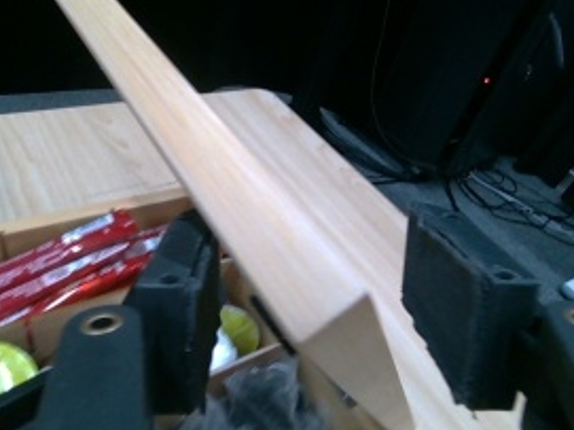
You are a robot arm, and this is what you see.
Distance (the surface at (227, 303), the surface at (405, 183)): 154.7 cm
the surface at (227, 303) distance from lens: 32.9 cm
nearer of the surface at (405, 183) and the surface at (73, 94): The surface at (73, 94)
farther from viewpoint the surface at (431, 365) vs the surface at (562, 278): The surface at (562, 278)
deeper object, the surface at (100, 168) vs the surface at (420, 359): The surface at (100, 168)
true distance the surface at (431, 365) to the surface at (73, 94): 138.9 cm
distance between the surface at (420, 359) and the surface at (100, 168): 34.7 cm
